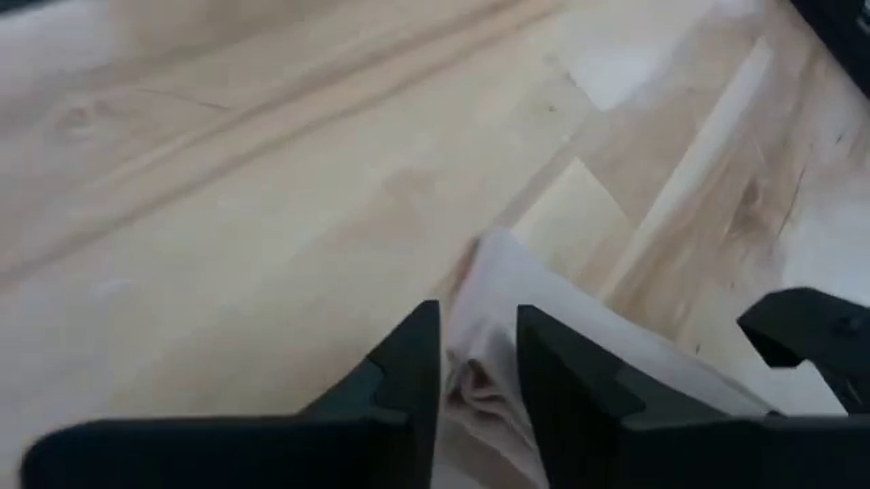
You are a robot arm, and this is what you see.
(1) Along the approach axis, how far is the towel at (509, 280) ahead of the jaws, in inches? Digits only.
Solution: 1.9
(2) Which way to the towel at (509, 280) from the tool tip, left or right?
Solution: right
